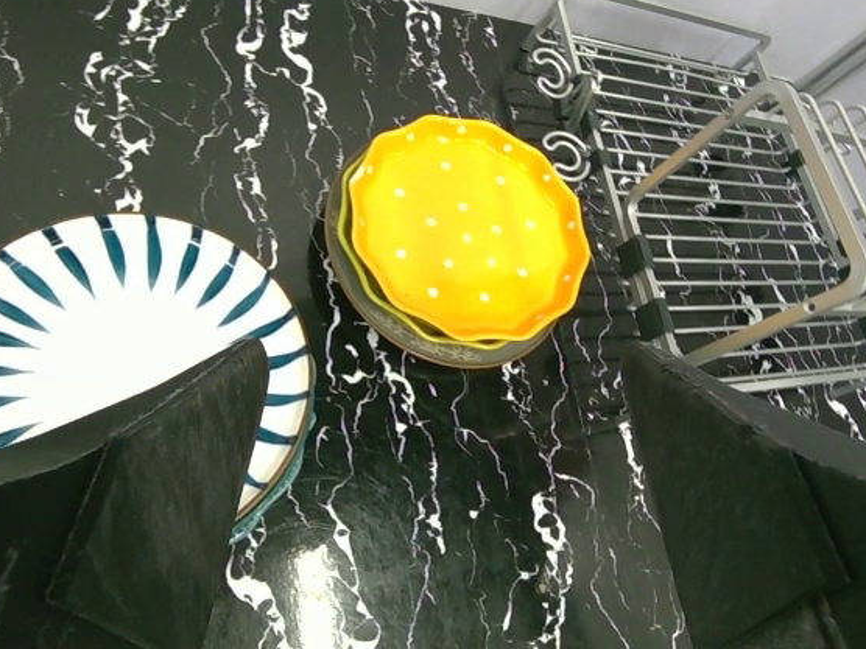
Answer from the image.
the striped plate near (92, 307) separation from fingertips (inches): 11.6
